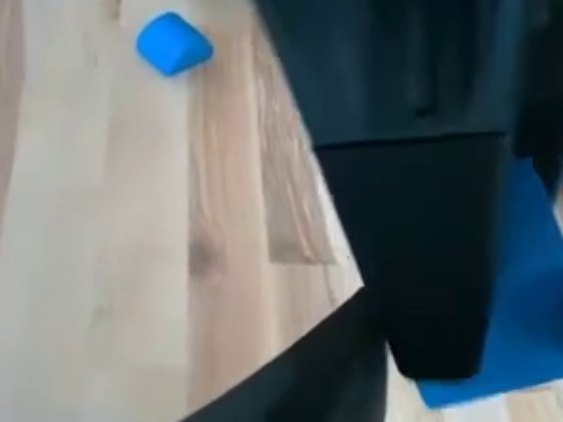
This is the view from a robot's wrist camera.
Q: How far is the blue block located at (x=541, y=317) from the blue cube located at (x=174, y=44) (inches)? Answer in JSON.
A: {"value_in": 14.3}
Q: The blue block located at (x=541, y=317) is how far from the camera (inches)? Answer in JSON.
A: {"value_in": 3.7}
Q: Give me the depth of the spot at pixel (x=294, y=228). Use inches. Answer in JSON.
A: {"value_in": 15.0}
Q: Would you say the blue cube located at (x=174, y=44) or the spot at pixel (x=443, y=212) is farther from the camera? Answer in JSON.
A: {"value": "blue cube located at (x=174, y=44)"}
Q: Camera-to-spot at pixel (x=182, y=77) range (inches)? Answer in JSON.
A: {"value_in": 17.1}
